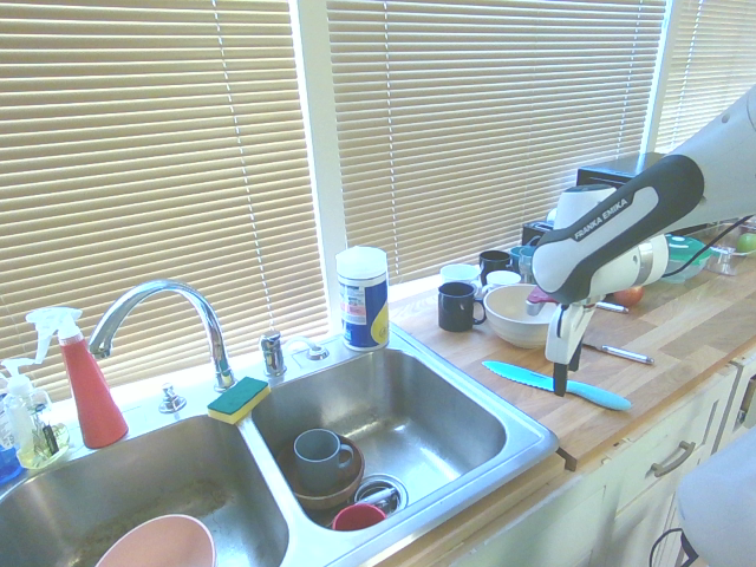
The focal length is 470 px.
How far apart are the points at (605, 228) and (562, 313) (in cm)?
20.6
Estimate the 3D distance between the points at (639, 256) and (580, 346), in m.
0.282
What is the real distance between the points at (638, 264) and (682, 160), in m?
0.182
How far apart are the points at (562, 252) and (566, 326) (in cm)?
16.0
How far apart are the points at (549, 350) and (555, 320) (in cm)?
4.8
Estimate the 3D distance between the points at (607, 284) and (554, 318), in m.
0.124
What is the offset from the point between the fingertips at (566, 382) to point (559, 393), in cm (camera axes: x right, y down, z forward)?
-2.7, 1.2, -3.8
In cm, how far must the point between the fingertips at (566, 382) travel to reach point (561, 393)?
4.9
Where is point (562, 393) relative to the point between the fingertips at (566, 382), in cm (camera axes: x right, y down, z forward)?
-2.3, 1.1, -4.2
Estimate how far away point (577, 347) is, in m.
0.842
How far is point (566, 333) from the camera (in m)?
0.697
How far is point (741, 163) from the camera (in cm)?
41.5
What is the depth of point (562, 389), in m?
0.788
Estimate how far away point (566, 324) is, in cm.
69.7
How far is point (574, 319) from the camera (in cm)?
70.4
